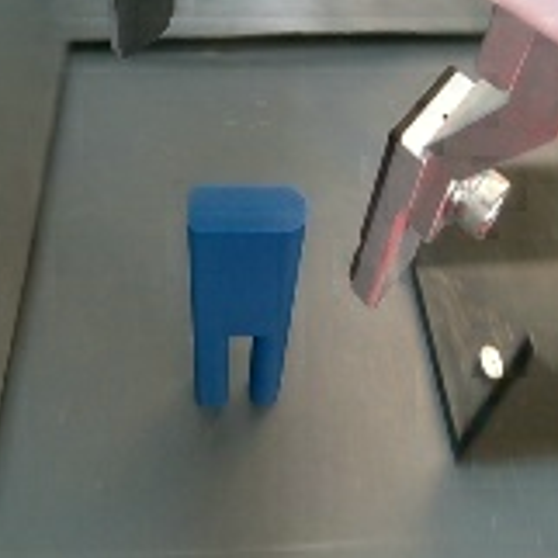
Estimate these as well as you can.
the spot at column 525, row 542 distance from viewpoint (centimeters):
24.5
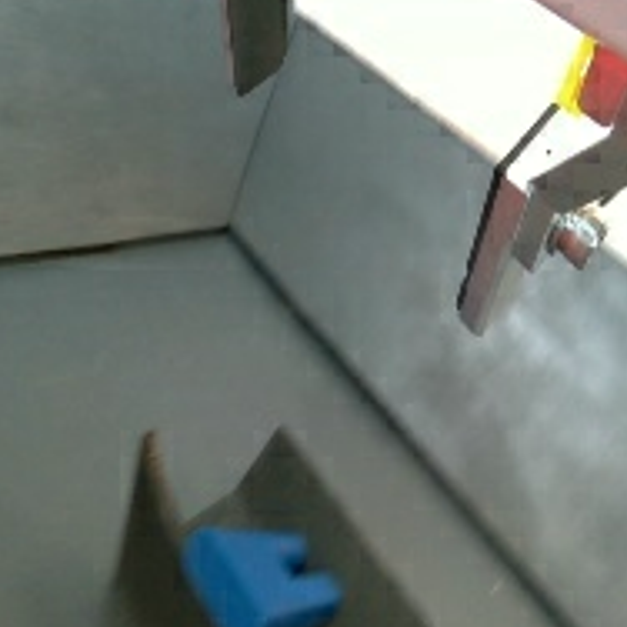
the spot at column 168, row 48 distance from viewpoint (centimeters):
47.7
